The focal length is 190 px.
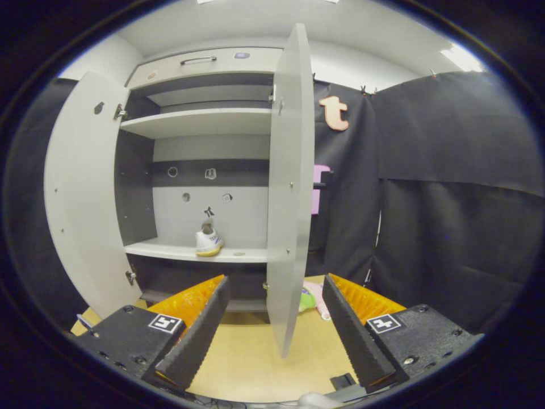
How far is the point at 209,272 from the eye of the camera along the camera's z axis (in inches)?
27.76

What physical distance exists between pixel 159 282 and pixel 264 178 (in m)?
0.656

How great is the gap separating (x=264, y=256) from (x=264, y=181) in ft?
1.166

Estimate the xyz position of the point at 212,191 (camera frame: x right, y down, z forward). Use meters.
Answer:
(-0.248, -0.060, 0.718)

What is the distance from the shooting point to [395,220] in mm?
947

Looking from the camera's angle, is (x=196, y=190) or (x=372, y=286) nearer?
(x=196, y=190)

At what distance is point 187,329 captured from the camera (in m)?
0.067

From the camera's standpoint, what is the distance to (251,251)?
0.580 meters

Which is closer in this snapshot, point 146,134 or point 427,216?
point 146,134

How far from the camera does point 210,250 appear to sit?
47.8 cm

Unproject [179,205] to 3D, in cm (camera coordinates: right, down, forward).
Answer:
(-39.7, 0.5, 70.7)

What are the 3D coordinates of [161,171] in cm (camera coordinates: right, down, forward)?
(-47.8, -16.3, 67.0)

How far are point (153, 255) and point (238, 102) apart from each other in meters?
0.727

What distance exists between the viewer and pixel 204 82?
17.02 inches

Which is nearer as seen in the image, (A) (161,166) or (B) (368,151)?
(A) (161,166)

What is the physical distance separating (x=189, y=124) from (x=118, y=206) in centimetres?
37.2

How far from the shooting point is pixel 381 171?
40.30 inches

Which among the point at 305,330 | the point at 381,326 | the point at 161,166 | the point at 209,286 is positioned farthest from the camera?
the point at 161,166

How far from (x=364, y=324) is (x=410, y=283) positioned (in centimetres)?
115.8

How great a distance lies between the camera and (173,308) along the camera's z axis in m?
0.083

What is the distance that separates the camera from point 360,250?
43.91 inches

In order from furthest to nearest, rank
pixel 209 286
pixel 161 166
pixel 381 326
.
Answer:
pixel 161 166 → pixel 209 286 → pixel 381 326

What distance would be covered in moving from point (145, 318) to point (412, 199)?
115.8cm
